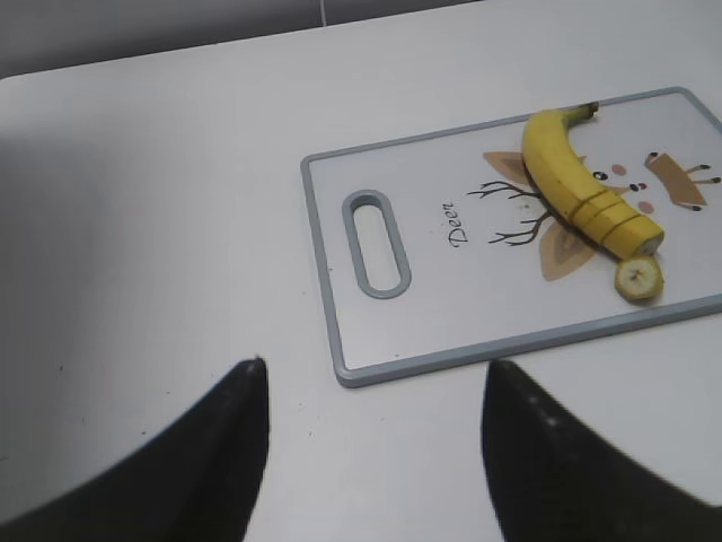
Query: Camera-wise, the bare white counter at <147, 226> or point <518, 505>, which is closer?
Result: Point <518, 505>
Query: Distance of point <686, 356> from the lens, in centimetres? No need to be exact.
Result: 35 centimetres
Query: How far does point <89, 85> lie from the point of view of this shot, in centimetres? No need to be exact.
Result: 58 centimetres
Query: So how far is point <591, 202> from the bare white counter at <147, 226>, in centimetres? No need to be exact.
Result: 34 centimetres
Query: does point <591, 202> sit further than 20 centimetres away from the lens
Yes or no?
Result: Yes
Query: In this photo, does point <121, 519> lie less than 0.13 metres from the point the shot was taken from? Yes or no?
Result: Yes
